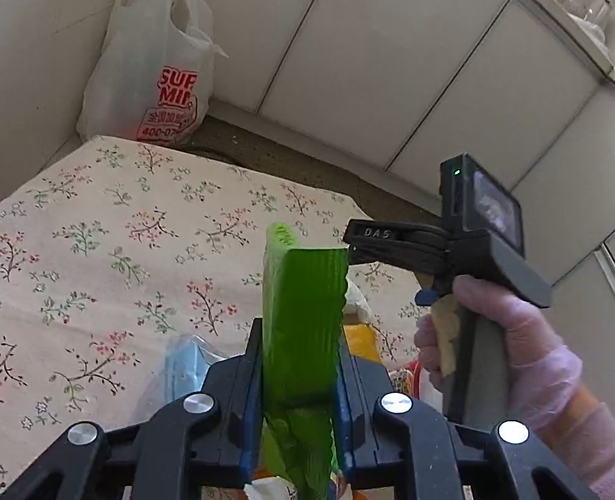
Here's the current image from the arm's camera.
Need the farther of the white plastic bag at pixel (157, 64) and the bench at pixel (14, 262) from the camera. white plastic bag
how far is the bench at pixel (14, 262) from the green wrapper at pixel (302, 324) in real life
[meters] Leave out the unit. 0.329
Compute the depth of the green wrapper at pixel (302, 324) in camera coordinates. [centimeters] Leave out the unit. 8.3
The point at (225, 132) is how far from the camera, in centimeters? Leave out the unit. 98.6
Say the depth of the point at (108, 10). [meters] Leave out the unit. 0.579
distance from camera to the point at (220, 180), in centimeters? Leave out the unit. 47.0
